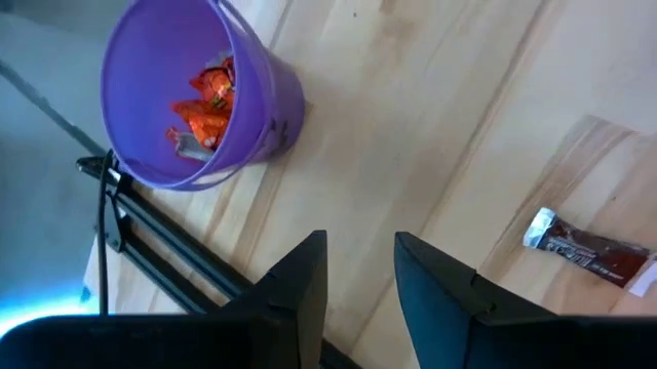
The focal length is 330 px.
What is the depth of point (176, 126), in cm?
31.8
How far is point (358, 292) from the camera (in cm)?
31.3
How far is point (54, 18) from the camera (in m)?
2.040
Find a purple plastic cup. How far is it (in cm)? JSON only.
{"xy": [171, 35], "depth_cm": 28.0}
